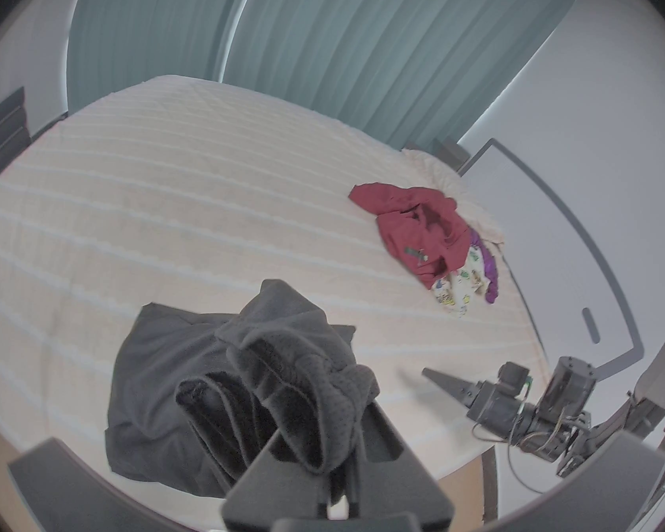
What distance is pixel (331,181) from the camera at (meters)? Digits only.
0.567
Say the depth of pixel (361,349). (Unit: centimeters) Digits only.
30.8
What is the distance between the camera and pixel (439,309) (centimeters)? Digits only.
44.9
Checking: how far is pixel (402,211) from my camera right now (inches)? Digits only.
20.8
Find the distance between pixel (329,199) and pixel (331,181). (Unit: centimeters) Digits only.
9.8
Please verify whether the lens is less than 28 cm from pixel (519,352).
no
